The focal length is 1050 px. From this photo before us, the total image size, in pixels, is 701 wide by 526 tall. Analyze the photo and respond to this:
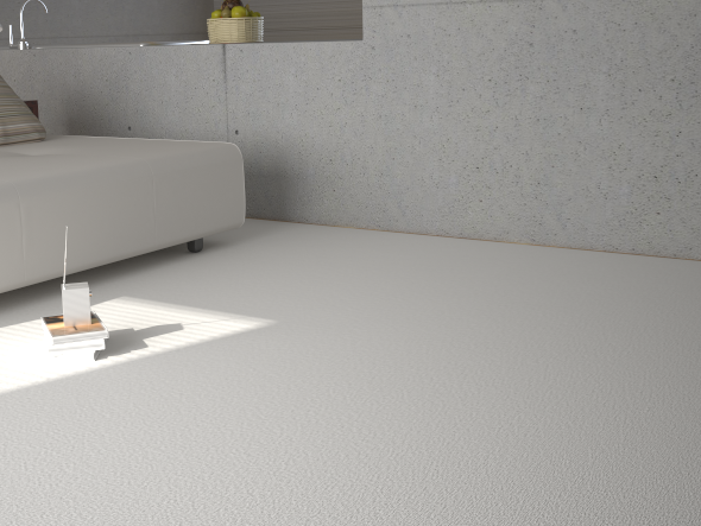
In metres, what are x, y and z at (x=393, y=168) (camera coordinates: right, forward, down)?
(0.23, 5.54, -0.50)

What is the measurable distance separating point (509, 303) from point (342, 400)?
1.24m

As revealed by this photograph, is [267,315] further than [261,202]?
No

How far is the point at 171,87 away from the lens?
246 inches

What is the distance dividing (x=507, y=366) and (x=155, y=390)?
1.11 meters

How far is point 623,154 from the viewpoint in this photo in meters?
4.89

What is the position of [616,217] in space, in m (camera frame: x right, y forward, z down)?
(1.23, 4.97, -0.21)

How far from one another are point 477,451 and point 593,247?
2531 mm

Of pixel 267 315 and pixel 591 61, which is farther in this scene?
pixel 591 61

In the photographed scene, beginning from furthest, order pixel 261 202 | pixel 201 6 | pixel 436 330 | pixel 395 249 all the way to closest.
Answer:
pixel 201 6 > pixel 261 202 > pixel 395 249 > pixel 436 330

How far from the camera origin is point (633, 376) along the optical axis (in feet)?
10.7

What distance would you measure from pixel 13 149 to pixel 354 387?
9.46 feet

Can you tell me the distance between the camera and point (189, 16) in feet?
35.2

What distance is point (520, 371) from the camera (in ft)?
11.0

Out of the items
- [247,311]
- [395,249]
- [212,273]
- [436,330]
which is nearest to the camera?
[436,330]

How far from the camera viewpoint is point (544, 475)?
8.48ft

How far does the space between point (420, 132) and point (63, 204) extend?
1967 mm

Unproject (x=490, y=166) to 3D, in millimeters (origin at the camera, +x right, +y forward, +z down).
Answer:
(693, 5249, -480)

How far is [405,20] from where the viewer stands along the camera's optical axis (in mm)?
5330

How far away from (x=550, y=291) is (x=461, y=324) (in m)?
0.61

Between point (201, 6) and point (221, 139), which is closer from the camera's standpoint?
point (221, 139)

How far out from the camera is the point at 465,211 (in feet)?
17.6

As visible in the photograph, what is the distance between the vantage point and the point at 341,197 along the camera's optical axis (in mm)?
5755
